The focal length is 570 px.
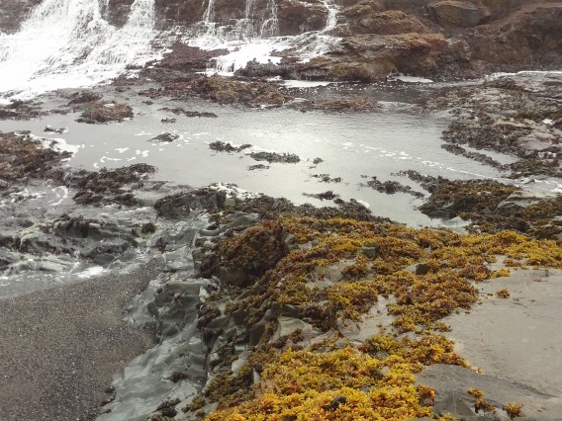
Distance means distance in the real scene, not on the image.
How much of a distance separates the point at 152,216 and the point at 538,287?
12182mm

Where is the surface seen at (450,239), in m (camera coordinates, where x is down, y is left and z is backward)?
(0.77, -4.53, -15.32)

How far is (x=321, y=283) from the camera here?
507 inches

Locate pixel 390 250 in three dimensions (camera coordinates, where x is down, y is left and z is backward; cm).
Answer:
(98, -270, -1416)

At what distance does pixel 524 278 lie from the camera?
41.1 ft

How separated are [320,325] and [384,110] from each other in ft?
69.3

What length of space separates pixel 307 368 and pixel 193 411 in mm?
2456

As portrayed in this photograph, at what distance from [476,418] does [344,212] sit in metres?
11.5

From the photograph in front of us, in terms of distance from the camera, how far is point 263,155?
23.9 metres

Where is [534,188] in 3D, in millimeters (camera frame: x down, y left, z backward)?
(-807, -9025, -20378)

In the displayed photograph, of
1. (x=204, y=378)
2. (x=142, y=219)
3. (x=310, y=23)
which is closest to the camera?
(x=204, y=378)

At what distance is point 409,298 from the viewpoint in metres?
11.7

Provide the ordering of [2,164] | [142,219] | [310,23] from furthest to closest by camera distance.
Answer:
[310,23] → [2,164] → [142,219]

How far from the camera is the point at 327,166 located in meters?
22.9

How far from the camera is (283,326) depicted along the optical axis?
11674 mm

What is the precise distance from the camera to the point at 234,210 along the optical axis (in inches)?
748

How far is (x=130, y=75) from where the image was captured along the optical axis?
36.4 meters

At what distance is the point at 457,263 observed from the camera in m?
13.3

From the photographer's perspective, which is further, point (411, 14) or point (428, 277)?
point (411, 14)

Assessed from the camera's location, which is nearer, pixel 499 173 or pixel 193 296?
pixel 193 296

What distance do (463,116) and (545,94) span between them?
20.1ft

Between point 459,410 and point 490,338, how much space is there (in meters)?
3.03
